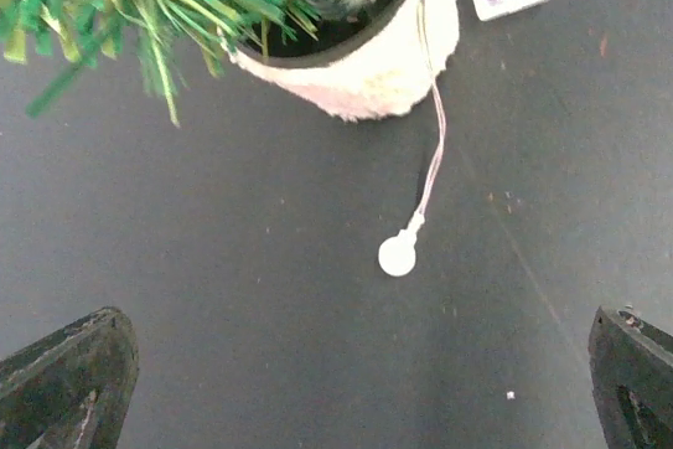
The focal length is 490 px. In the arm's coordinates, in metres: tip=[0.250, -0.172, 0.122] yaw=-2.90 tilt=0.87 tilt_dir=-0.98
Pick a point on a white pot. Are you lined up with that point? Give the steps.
White pot: at (373, 77)
Going straight down, the gripper lands at: (475, 344)
Gap right in the image ≈ -0.023 m
Gap up in the image ≈ 0.098 m
Image right, in the arm's axes = (cos(yaw), sin(yaw)) = (cos(-2.90), sin(-2.90)) = (-0.971, -0.239)
Image up, in the arm's axes = (-sin(yaw), cos(yaw)) = (0.239, -0.971)
Move = gap right × image right + gap up × image up = -0.023 × (-0.971, -0.239) + 0.098 × (0.239, -0.971) = (0.046, -0.090) m
Target = tip + move = (0.250, -0.172) + (0.046, -0.090) = (0.296, -0.262) m
Length of the move = √(0.046² + (-0.090)²) = 0.101 m
Lined up (within 0.02 m)? 0.101 ≥ 0.02, so no
